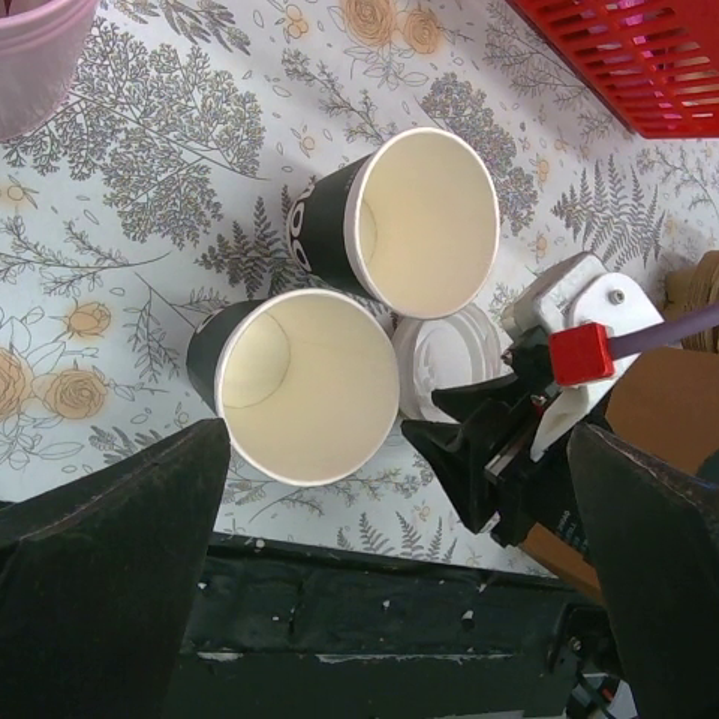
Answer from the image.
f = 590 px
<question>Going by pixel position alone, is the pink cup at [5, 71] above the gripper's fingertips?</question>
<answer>Yes.</answer>
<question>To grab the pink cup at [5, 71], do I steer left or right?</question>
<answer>Confirmed: left.</answer>
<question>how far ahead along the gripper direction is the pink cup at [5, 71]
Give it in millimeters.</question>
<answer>99 millimeters more.</answer>
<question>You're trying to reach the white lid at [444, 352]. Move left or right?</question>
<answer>For the white lid at [444, 352], it's right.</answer>
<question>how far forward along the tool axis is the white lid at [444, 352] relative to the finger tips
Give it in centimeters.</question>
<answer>It's 18.8 centimeters.</answer>
